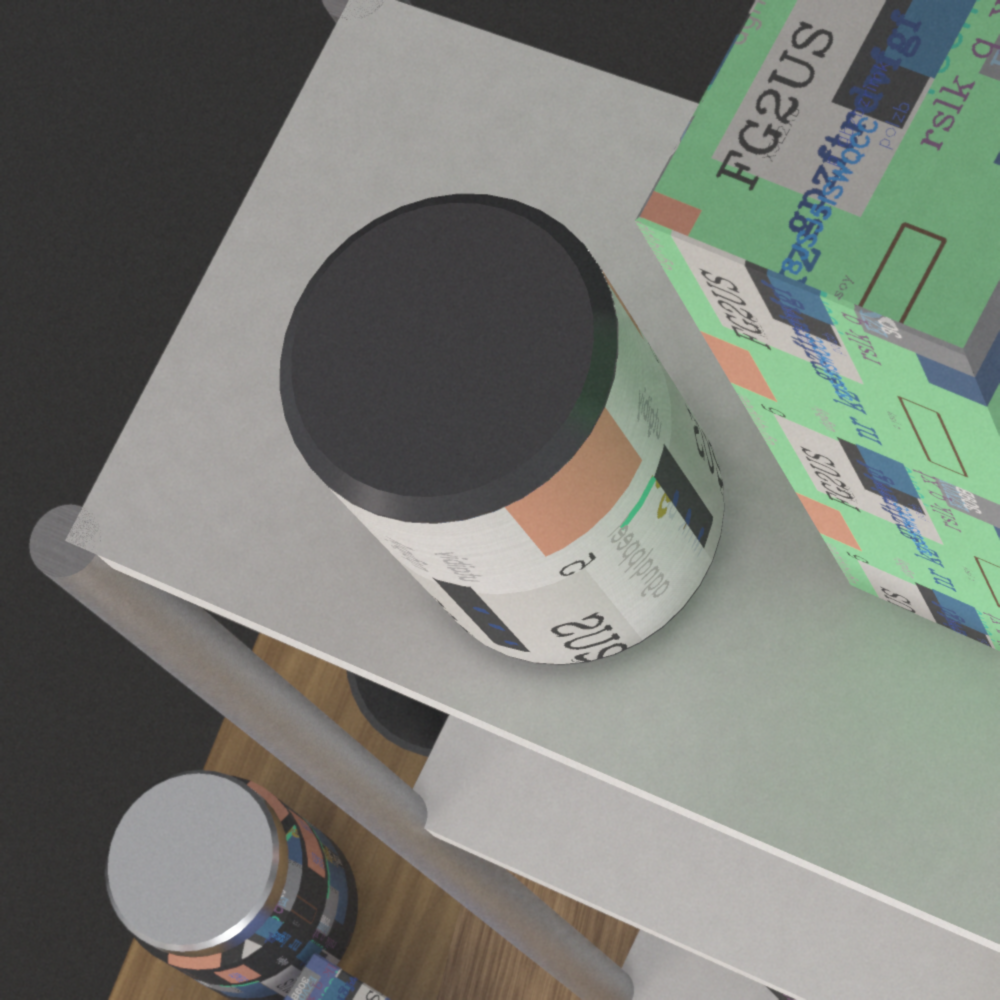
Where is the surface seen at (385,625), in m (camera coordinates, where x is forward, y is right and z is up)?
(0.823, -0.027, -0.030)

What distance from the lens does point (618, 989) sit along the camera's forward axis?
1.33 m

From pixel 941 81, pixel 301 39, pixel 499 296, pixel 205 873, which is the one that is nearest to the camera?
pixel 941 81

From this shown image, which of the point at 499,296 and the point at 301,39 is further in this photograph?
the point at 301,39

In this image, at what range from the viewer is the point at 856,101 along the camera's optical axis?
0.60m

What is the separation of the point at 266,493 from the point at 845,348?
0.853 ft

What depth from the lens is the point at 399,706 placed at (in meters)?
1.38

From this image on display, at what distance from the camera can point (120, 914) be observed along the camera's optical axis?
132.7 centimetres

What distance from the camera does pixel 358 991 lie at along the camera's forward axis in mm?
1342

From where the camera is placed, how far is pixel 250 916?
131.2cm

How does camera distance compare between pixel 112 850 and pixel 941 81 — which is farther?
pixel 112 850

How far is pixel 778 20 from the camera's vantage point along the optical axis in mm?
611

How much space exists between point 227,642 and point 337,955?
47.5cm

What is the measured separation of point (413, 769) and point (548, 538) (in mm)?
696

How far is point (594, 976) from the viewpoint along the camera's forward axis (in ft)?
4.25

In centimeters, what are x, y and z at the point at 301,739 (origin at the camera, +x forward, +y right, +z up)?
(99.5, -5.7, -6.9)

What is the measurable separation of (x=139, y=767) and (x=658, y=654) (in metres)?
1.42

